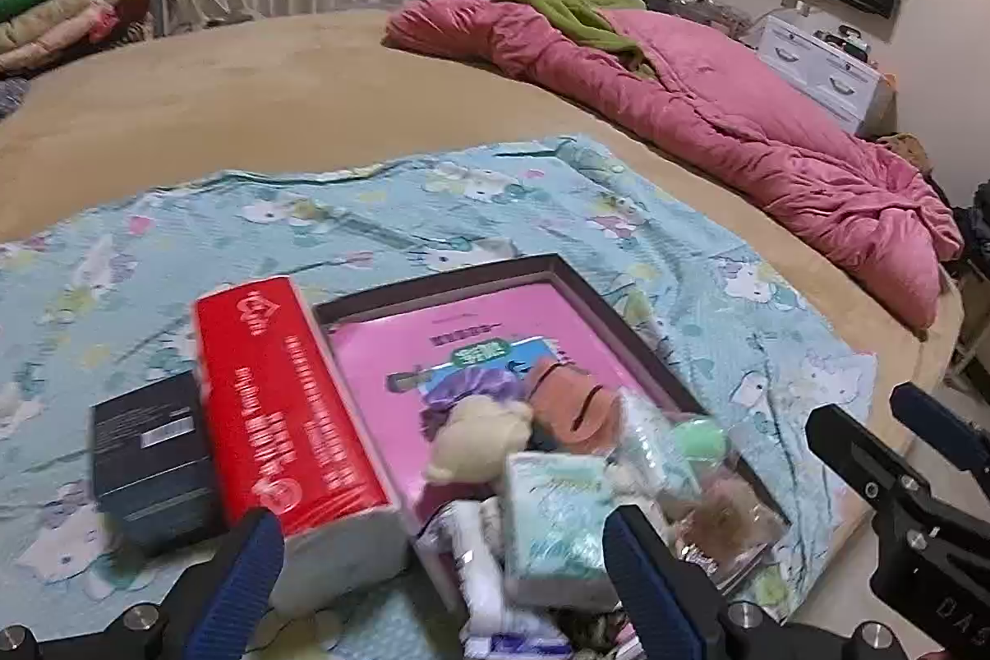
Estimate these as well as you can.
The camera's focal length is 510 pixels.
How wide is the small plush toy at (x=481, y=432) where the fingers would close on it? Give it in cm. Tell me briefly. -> About 5 centimetres.
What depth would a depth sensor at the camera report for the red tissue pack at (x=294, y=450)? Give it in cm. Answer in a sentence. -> Its depth is about 22 centimetres.
